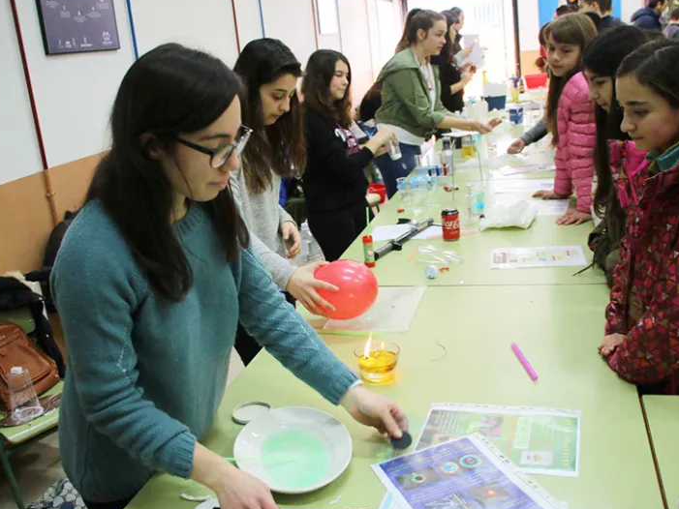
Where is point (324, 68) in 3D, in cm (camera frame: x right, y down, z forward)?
(-7, -87, 300)

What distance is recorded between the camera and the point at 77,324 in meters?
0.98

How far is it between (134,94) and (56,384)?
1.81 meters

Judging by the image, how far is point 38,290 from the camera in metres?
2.77

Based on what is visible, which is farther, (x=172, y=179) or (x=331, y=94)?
(x=331, y=94)

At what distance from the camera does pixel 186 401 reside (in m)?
1.18

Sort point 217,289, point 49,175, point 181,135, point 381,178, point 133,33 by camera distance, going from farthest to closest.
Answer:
point 381,178 → point 133,33 → point 49,175 → point 217,289 → point 181,135

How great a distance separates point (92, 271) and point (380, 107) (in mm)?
3698

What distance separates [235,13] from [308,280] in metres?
3.39

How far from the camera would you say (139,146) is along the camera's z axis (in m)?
1.02

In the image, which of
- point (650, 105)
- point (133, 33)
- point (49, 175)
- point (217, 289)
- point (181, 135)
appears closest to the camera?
point (181, 135)

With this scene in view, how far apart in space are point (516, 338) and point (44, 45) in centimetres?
232

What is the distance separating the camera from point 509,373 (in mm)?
1485

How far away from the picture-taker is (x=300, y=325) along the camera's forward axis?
1331 millimetres

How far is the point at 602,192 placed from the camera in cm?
215

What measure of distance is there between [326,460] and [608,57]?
154 centimetres

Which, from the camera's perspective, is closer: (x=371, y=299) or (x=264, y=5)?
(x=371, y=299)

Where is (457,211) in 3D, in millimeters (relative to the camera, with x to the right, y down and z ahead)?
(462, -169, 2537)

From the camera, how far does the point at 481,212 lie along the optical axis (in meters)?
2.83

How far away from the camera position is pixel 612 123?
2.09 metres

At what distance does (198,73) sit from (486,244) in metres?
1.68

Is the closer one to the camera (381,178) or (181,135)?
(181,135)

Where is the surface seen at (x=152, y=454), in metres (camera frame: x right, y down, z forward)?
(-0.29, 0.32, 1.01)
